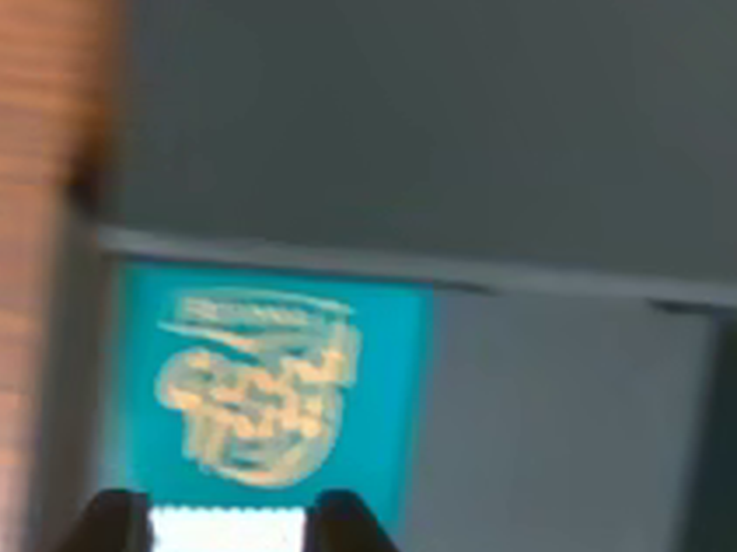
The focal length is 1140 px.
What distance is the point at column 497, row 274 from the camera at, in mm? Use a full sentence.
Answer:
In camera coordinates, the point at column 497, row 274 has a depth of 235 mm.
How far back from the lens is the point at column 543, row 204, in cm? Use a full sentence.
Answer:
The z-distance from the camera to the point at column 543, row 204 is 24.1 cm.
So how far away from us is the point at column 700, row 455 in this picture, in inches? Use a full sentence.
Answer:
The point at column 700, row 455 appears at a camera distance of 14.1 in.
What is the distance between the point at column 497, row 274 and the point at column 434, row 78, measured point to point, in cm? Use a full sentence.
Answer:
As the crow flies, the point at column 497, row 274 to the point at column 434, row 78 is 4.2 cm.
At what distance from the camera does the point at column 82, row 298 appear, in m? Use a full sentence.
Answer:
Looking through the camera, the point at column 82, row 298 is about 0.259 m away.
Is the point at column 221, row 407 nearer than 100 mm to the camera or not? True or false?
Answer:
False.
